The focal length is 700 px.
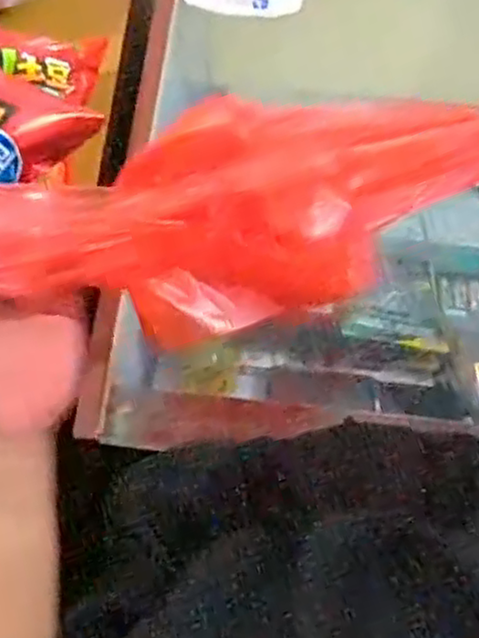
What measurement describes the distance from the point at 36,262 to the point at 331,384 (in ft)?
1.453

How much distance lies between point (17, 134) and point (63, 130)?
32mm

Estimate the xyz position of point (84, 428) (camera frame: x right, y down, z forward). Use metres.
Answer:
(-0.119, 0.083, 0.535)

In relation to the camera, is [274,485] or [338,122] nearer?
[338,122]

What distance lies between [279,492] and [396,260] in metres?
0.424

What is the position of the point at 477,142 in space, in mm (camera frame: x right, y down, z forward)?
(121, -90, 354)

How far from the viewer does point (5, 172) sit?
1.520ft

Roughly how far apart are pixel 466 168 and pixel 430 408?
380 mm

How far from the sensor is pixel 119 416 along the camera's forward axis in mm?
548

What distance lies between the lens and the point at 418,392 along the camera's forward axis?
69.9 cm

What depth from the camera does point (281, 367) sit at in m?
0.702

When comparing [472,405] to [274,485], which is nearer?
[274,485]

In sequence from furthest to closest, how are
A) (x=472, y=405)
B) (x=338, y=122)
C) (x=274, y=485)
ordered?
(x=472, y=405) → (x=274, y=485) → (x=338, y=122)

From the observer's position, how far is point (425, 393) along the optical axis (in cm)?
69.7

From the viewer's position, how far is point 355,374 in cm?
69.4

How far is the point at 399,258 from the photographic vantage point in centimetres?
78.8

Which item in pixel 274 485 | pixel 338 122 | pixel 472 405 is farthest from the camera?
pixel 472 405

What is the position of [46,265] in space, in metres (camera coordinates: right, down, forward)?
(-0.083, -0.023, 0.294)

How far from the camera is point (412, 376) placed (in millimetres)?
697

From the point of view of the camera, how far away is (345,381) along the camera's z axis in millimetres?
690

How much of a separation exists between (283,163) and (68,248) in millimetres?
98

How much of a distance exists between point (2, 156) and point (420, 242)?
499 millimetres
